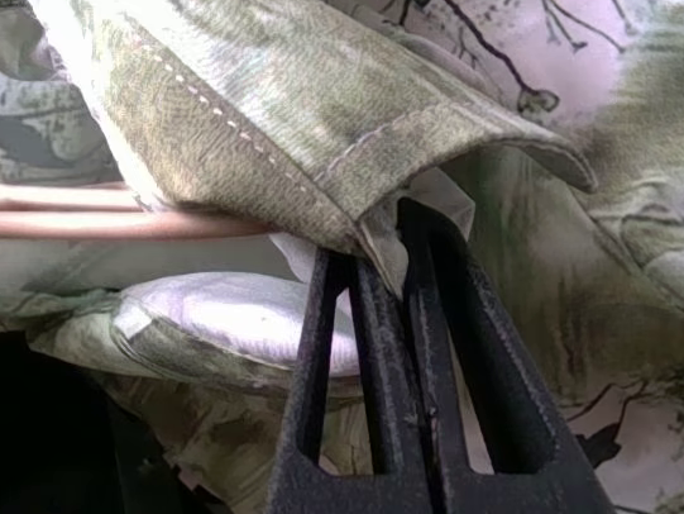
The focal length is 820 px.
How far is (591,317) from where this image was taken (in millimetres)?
213

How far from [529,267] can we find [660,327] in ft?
0.12

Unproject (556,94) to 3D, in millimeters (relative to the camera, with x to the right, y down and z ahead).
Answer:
(56, -42, 211)

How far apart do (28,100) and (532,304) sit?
14.3 centimetres

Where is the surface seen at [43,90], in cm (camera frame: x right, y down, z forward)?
(-7.9, -4.4, 21.2)

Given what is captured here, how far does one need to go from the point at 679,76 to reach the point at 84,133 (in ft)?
0.50

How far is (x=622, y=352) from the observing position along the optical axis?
216 mm

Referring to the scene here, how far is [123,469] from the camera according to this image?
1.429 ft

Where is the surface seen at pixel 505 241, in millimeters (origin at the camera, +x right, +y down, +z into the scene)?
(42, -4, 212)

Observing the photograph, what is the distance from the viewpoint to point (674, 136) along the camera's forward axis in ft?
0.66

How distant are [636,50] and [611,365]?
0.08m

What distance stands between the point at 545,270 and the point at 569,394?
4.1cm

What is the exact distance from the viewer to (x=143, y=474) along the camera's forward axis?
44.1 centimetres

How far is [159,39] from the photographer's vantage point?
0.456 feet

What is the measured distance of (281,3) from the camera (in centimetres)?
13.7

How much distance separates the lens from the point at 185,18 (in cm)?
13.9

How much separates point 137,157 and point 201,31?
0.02 metres

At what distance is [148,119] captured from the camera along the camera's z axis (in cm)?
13.6
